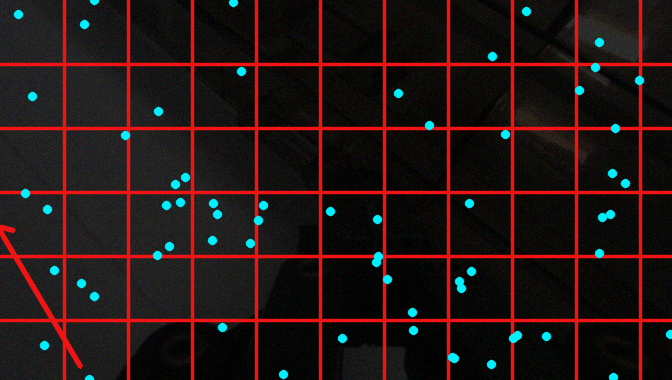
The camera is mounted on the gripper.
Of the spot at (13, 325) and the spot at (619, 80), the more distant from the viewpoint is the spot at (13, 325).
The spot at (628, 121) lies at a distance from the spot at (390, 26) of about 45mm.
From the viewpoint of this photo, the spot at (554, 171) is 81mm away.
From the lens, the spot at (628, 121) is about 68mm away.
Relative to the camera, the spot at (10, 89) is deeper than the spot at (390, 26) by 42mm.
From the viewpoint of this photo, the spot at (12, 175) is 110mm away.
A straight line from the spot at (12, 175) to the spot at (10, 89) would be 34mm long.
